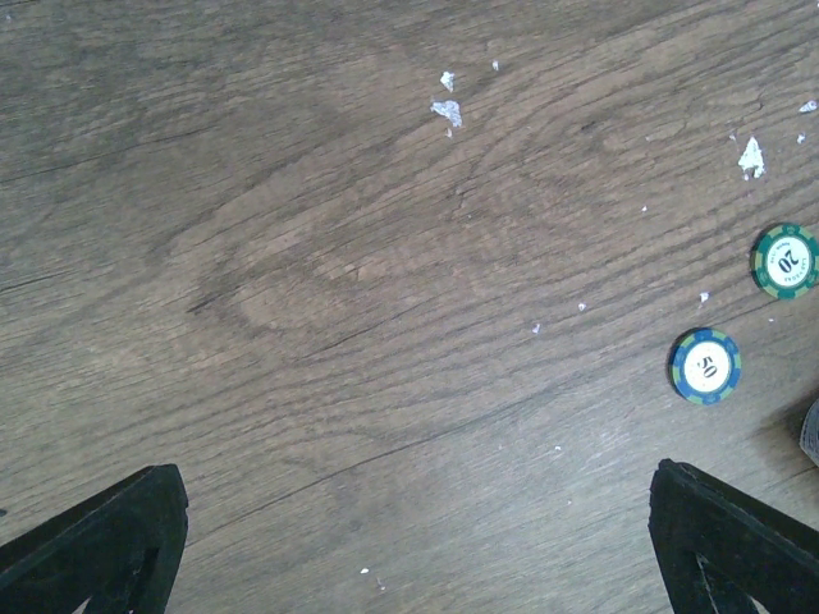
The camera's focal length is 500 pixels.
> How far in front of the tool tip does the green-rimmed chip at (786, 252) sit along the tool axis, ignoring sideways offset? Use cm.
About 18.1 cm
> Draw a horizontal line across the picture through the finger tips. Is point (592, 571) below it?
Yes
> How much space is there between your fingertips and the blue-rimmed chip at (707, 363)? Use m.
About 0.225 m
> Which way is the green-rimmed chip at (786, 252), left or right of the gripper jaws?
Right
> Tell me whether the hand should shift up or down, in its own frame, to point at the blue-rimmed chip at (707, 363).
Down
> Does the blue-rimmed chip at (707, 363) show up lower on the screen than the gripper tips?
No
